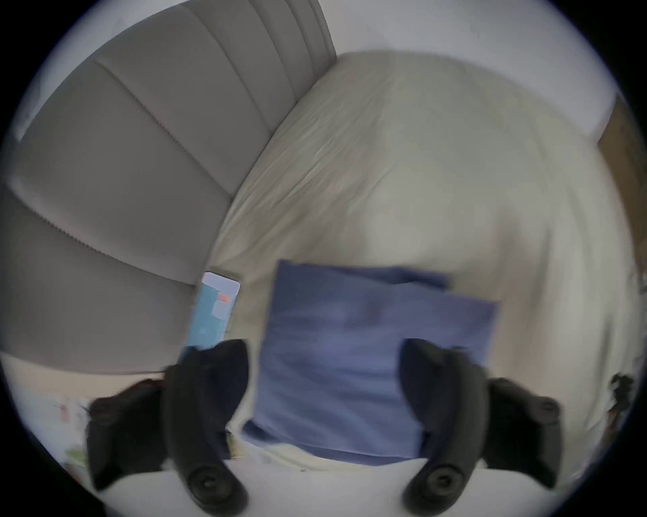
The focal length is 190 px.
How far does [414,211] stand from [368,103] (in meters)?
0.281

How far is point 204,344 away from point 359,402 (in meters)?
0.211

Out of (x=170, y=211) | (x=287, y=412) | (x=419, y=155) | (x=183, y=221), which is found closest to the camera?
(x=287, y=412)

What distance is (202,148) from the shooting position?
0.211 meters

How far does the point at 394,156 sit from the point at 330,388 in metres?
0.318

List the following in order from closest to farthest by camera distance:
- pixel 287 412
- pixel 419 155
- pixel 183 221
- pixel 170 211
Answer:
pixel 287 412 < pixel 170 211 < pixel 183 221 < pixel 419 155

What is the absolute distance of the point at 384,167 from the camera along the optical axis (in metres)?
0.247

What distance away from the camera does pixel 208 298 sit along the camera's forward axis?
0.781 feet

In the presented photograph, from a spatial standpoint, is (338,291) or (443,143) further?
(443,143)

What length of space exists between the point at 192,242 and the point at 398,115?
16.31 inches

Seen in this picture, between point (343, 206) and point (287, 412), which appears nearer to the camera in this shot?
point (287, 412)

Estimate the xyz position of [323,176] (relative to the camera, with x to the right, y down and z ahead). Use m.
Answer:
(-0.001, -0.123, 0.267)

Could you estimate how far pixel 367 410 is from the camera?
0.160m

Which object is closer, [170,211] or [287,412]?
[287,412]

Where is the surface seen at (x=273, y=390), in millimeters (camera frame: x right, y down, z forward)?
(-59, 154, 186)

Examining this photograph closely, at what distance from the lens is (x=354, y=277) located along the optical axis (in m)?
0.206

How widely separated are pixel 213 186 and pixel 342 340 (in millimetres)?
283

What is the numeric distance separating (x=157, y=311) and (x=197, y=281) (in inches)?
3.19

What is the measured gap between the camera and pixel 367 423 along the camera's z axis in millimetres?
153

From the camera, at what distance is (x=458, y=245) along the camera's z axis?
7.56 inches

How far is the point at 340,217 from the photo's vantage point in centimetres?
23.8

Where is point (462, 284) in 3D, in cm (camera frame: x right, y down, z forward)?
(15.5, 2.8, 17.9)

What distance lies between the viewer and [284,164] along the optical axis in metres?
0.297
